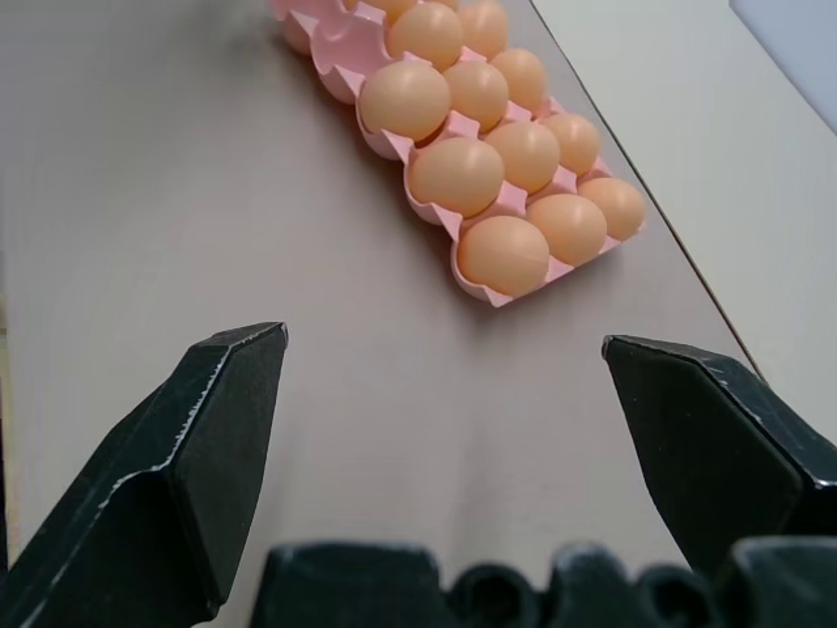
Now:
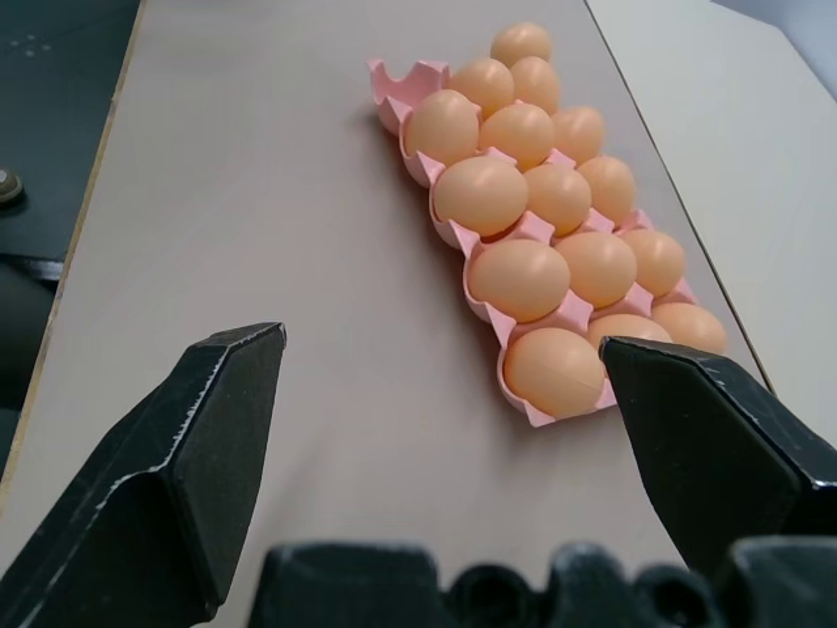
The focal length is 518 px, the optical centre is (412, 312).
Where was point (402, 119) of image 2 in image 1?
[311, 33]
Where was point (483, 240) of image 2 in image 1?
[416, 144]
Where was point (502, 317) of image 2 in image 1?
[450, 214]
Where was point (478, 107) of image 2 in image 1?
[383, 13]
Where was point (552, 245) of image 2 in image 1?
[481, 140]
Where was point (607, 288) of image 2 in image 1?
[537, 173]
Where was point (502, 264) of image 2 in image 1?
[440, 165]
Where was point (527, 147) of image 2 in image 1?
[439, 47]
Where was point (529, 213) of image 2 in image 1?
[453, 113]
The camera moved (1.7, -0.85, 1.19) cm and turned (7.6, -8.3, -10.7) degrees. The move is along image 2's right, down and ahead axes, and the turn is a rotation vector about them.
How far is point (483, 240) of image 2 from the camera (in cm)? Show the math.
Match in image 1: (416, 144)
Lens distortion: small
Without the rotation = (416, 144) rotated by (-7.6, 8.3, 10.7) degrees = (514, 225)
Disparity in x = 514 - 483 = 31 px
Pixels from centre = 514 - 412 = 102 px
Depth = (focal length * move right - pixels from centre * move ahead) / disparity = (518 * 1.7 - 102 * 1.19) / 31 = (880.6 - 121.38) / 31 = 759.22 / 31 = 24.5 cm
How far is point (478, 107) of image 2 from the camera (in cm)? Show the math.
Match in image 1: (383, 13)
Lens distortion: small
Without the rotation = (383, 13) rotated by (-7.6, 8.3, 10.7) degrees = (504, 103)
Disparity in x = 504 - 478 = 26 px
Pixels from centre = 504 - 412 = 92 px
Depth = (focal length * move right - pixels from centre * move ahead) / disparity = (518 * 1.7 - 92 * 1.19) / 26 = (880.6 - 109.48) / 26 = 771.12 / 26 = 29.7 cm
